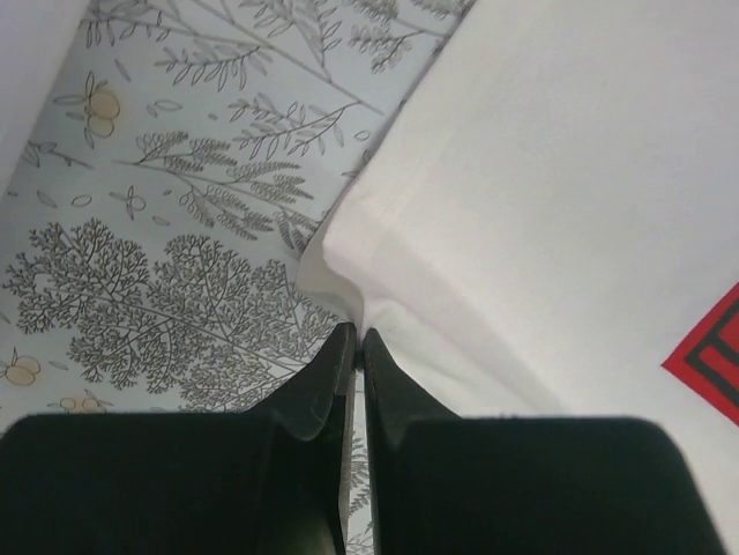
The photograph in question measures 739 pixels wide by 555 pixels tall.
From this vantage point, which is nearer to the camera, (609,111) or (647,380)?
(609,111)

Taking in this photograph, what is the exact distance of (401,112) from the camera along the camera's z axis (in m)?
0.19

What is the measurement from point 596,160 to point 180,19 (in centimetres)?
18.5

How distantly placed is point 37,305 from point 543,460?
8.29 inches

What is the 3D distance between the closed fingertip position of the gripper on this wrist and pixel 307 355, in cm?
7.4

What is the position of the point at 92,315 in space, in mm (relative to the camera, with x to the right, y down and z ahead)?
(-113, 14, 190)

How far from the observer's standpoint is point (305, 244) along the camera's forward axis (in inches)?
7.77

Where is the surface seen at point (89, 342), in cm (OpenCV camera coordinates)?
(-11.7, 2.6, 19.4)

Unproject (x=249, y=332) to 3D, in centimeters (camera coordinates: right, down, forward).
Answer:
(-5.0, 2.3, 20.7)

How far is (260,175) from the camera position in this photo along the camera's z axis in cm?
18.3

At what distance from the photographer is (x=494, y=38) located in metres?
0.18

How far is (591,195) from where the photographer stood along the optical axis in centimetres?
21.6

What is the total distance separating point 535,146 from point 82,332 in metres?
0.21

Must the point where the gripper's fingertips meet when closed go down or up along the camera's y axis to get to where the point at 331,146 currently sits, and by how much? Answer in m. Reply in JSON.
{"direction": "up", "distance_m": 0.073}

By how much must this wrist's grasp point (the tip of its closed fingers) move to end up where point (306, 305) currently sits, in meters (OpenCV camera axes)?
(-0.023, -0.007, 0.059)

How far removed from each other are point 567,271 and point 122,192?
0.678 feet

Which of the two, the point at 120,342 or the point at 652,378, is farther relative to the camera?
the point at 652,378

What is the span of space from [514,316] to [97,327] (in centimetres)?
19.5

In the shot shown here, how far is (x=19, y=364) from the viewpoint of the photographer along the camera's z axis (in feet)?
0.63

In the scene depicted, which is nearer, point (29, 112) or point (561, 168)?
point (29, 112)

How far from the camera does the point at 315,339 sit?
215mm

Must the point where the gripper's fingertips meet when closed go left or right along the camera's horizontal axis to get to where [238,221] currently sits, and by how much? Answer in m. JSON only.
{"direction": "left", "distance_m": 0.049}

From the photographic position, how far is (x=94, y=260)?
0.18m

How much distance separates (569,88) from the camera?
0.642 ft

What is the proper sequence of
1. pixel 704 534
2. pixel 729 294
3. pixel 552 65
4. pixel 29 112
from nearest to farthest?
1. pixel 704 534
2. pixel 29 112
3. pixel 552 65
4. pixel 729 294

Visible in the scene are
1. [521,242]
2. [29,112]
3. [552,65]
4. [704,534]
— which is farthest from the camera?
[521,242]

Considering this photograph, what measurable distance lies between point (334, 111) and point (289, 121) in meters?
0.02
